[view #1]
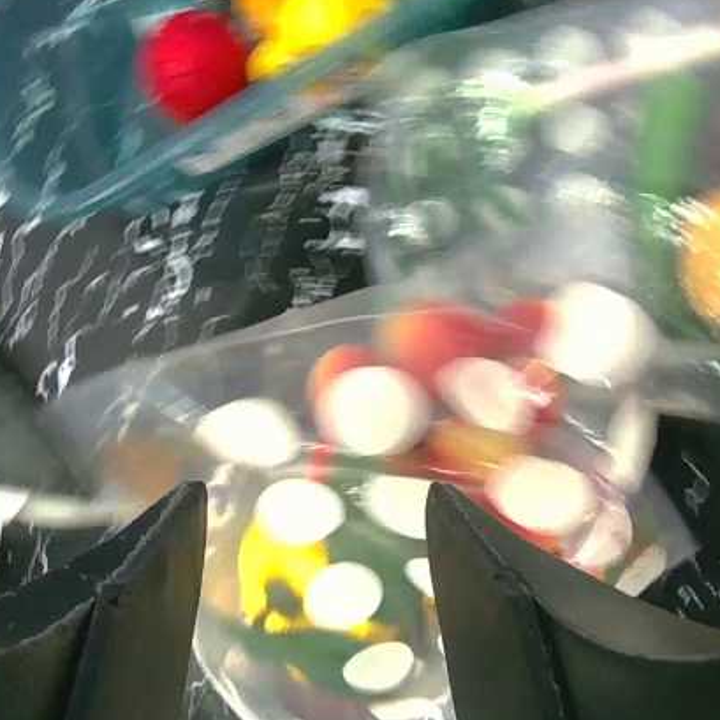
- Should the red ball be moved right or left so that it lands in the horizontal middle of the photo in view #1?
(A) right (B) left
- (A) right
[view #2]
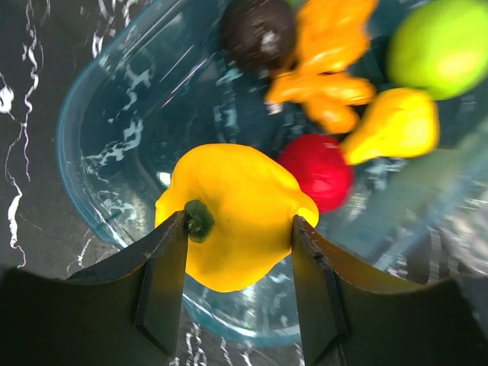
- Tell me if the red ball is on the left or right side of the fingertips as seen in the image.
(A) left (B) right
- (B) right
